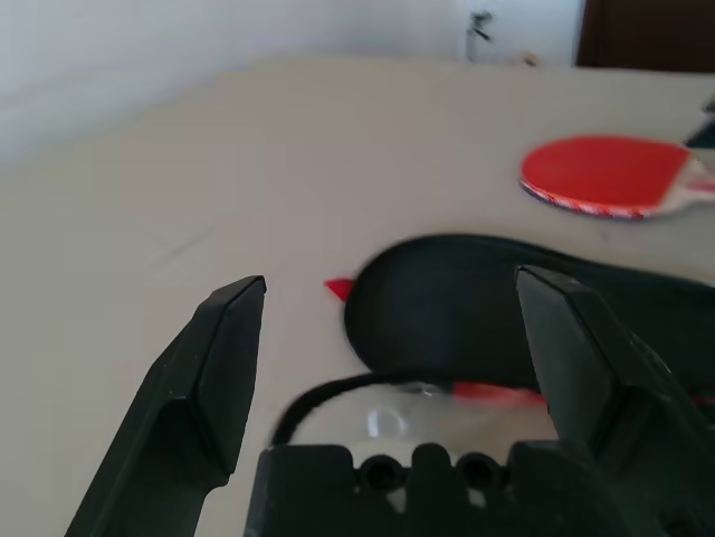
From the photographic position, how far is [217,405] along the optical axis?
0.086 metres

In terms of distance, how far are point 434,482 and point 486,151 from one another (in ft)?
1.762

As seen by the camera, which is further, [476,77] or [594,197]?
[476,77]

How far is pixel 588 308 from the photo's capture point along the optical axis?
0.293 feet

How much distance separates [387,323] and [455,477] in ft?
0.917

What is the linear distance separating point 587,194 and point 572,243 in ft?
0.237

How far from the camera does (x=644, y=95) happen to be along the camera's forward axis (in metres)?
0.620

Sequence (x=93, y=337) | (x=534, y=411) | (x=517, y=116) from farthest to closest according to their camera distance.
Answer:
(x=517, y=116) → (x=93, y=337) → (x=534, y=411)

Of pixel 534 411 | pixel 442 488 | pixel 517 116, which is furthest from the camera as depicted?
pixel 517 116

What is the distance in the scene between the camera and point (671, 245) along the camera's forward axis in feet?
1.220

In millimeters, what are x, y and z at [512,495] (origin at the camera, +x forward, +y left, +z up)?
(59, -21, -30)

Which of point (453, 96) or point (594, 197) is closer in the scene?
point (594, 197)

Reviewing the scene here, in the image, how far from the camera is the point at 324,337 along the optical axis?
34.4cm

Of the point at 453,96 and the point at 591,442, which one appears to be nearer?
the point at 591,442

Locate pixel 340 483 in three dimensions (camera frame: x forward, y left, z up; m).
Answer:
(0.061, 0.003, -0.030)

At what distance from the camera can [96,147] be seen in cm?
73.1

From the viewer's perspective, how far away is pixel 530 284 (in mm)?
108

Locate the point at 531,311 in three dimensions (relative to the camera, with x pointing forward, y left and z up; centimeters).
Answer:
(10.8, -4.2, -1.0)

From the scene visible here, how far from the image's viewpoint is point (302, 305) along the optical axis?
0.374 metres

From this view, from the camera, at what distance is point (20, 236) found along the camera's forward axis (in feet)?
1.725

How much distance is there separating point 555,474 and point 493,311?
0.284m

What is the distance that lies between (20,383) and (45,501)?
11.9 centimetres

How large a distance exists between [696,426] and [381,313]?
0.942 feet
